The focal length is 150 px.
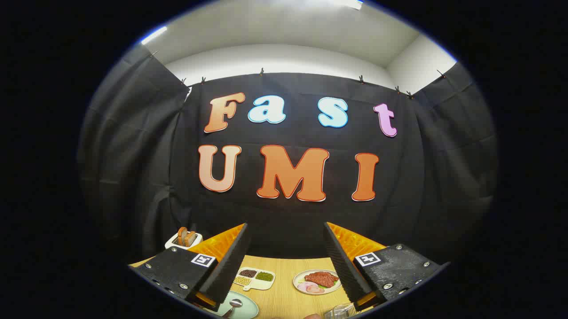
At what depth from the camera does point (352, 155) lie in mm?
754

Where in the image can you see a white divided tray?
(256, 278)

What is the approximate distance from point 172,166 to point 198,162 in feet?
0.72

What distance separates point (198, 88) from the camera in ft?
2.78

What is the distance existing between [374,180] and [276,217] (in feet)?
2.02

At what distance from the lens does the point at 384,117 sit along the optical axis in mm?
763

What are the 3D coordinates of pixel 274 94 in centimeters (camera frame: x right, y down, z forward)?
(-7.8, -51.3, 81.9)

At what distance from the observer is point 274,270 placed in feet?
1.67

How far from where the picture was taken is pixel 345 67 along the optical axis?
877mm

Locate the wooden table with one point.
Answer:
(284, 297)

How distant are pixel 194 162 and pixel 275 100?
69.1 cm

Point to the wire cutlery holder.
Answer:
(339,311)

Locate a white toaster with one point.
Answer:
[183, 239]

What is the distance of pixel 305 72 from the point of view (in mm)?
874

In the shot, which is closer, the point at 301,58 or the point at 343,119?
the point at 343,119

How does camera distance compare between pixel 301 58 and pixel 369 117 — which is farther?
pixel 301 58

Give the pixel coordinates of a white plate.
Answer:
(317, 281)

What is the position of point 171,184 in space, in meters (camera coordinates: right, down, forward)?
(-0.799, 0.154, 0.755)

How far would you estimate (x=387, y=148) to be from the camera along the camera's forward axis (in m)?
0.75

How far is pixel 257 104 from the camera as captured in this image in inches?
32.11

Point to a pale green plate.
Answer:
(246, 309)

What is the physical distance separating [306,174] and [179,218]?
0.95m
